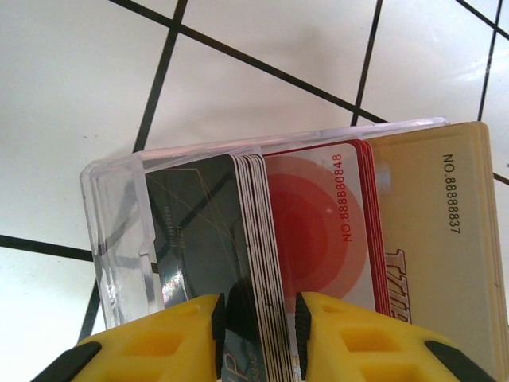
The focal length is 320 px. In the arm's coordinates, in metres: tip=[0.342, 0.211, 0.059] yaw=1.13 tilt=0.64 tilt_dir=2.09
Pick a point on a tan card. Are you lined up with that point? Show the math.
Tan card: pixel (433, 171)
Where the gripper would land if lowered straight down: (261, 310)
Error right in the picture ≈ 0.057 m
Error up in the picture ≈ 0.041 m
Picture right, in the arm's axes = (cos(yaw), sin(yaw)) = (cos(1.13), sin(1.13)) = (0.427, 0.904)
Picture up, in the arm's axes = (-sin(yaw), cos(yaw)) = (-0.904, 0.427)
Move = error right × picture right + error up × picture up = 0.057 × (0.427, 0.904) + 0.041 × (-0.904, 0.427) = (-0.013, 0.069) m
Goal = tip + move = (0.342, 0.211) + (-0.013, 0.069) = (0.329, 0.280) m
Distance to move = √((-0.013)² + 0.069²) = 0.070 m
Lined up (within 0.02 m)? 0.070 ≥ 0.02, so no
